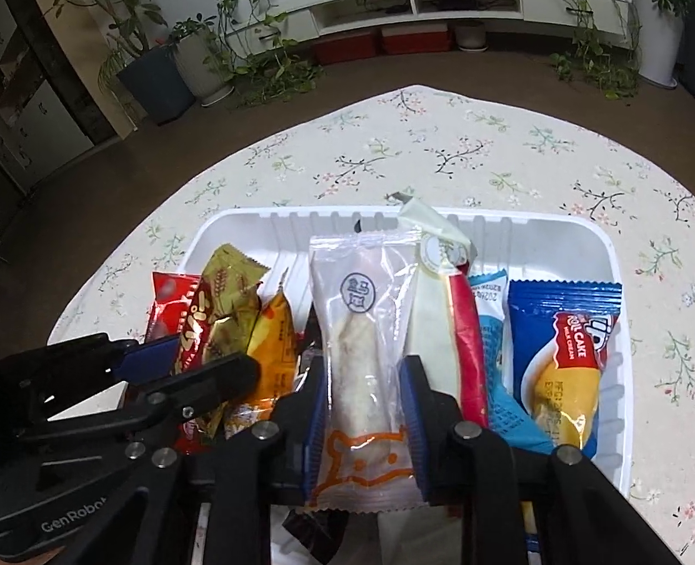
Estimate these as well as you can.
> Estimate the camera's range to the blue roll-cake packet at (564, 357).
11.8cm
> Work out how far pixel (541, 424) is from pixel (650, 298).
12.3cm
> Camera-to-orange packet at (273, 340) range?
14.0cm
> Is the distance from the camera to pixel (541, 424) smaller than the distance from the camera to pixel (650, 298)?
yes
